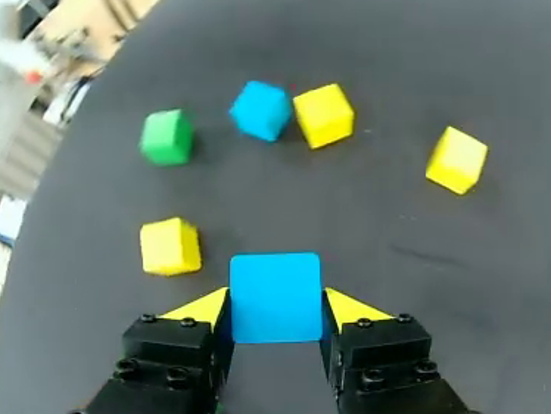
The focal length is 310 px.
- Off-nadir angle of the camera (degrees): 19
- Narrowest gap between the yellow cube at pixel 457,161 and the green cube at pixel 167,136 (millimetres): 180
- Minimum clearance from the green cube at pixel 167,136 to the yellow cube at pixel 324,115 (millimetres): 85
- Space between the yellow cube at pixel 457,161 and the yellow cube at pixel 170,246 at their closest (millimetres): 168
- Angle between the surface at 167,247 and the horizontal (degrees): 2
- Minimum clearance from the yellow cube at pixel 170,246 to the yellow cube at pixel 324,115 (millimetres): 100
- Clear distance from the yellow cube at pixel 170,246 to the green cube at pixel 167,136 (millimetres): 55
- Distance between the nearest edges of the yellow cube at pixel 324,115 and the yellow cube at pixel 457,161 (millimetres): 60
